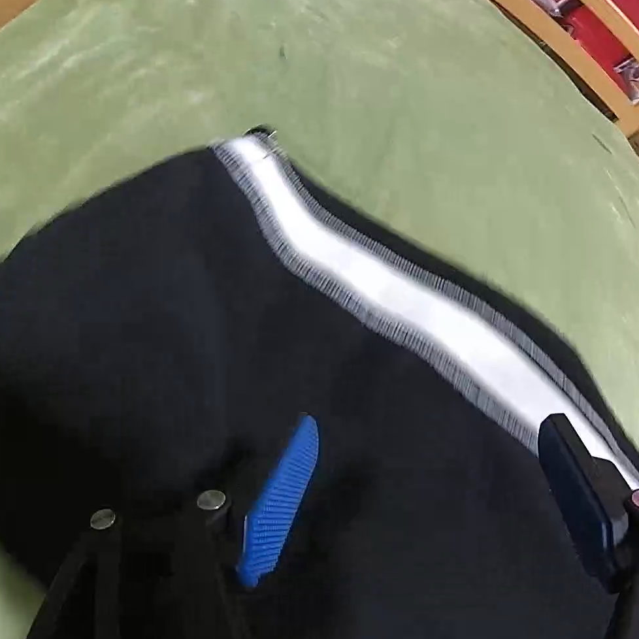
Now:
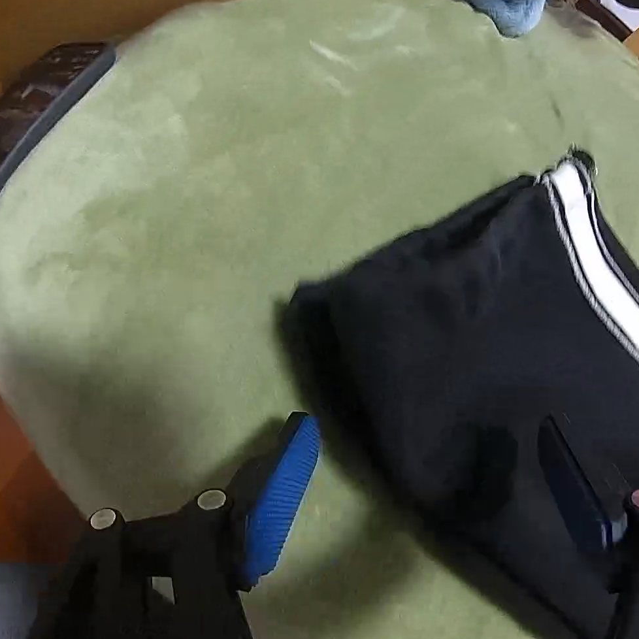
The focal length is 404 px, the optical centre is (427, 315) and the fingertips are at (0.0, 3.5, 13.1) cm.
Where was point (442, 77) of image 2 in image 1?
[112, 70]
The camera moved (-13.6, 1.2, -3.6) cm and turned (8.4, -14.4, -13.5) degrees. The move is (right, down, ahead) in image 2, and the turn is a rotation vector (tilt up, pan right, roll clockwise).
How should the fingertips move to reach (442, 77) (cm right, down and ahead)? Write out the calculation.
In image 1: (112, 70)
Lens distortion: too large to triangulate
Depth by eye ≈ 27.5 cm
Right of the camera ≈ 1.2 cm
Down from the camera ≈ -18.6 cm
Offset = (right, down, depth) − fingertips = (1.2, -18.6, 27.5) − (0.0, 3.5, 13.1) = (1.2, -22.1, 14.4) cm
Between the fingers? no
